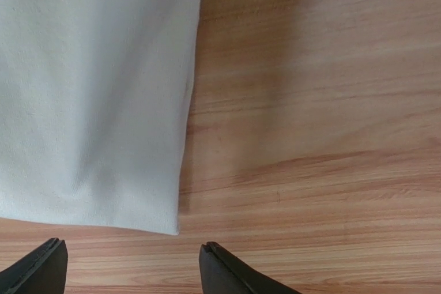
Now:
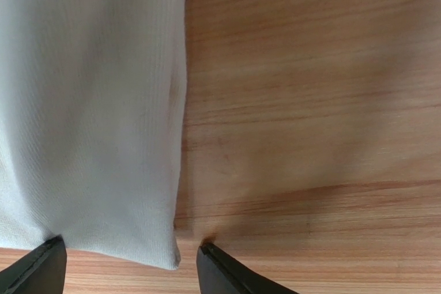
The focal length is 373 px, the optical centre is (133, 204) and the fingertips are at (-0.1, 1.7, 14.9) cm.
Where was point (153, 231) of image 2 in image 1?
[162, 204]
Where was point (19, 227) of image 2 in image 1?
[55, 198]
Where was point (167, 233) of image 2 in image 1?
[172, 205]
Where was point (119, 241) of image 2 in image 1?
[134, 213]
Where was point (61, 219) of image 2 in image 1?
[93, 188]
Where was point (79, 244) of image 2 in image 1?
[102, 217]
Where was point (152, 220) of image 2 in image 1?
[162, 194]
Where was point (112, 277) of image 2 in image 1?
[118, 259]
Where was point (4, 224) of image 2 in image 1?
[43, 197]
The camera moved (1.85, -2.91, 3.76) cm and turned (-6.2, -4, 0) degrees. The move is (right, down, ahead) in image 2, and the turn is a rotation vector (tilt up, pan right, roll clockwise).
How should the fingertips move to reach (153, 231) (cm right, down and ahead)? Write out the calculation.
In image 1: (162, 204)
Lens distortion: small
With the camera's turn undone = (162, 204) rotated by (6.2, 4, 0) degrees = (189, 163)
Shift in y = 163 − 231 = -68 px
Pixels from centre = 163 − 204 = -41 px
Depth = (focal length × move down − pixels from centre × move ahead) / shift = (373 × (-2.91) − (-41) × 3.76) / (-68) = (-1085.43 − (-154.16)) / (-68) = -931.27 / (-68) = 13.7 cm
Right of the camera = (x − centre x) × depth / focal length = (153 − 133) × 13.7 / 373 = 0.7 cm
Down from the camera = (y − centre y) × depth / focal length = (231 − 204) × 13.7 / 373 = 1.0 cm
From the fingertips = (right, down, depth) − fingertips = (0.7, 1.0, 13.7) − (-0.1, 1.7, 14.9) = (0.8, -0.7, -1.2) cm
Between the fingers? maybe
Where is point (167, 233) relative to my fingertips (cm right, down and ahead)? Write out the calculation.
In image 1: (172, 205)
Lens distortion: small
With the camera's turn undone = (172, 205) rotated by (6.2, 4, 0) degrees = (199, 164)
Shift in y = 164 − 233 = -69 px
Pixels from centre = 164 − 204 = -40 px
Depth = (focal length × move down − pixels from centre × move ahead) / shift = (373 × (-2.91) − (-40) × 3.76) / (-69) = (-1085.43 − (-150.4)) / (-69) = -935.03 / (-69) = 13.6 cm
Right of the camera = (x − centre x) × depth / focal length = (167 − 133) × 13.6 / 373 = 1.2 cm
Down from the camera = (y − centre y) × depth / focal length = (233 − 204) × 13.6 / 373 = 1.1 cm
From the fingertips = (right, down, depth) − fingertips = (1.2, 1.1, 13.6) − (-0.1, 1.7, 14.9) = (1.3, -0.6, -1.3) cm
Between the fingers? maybe
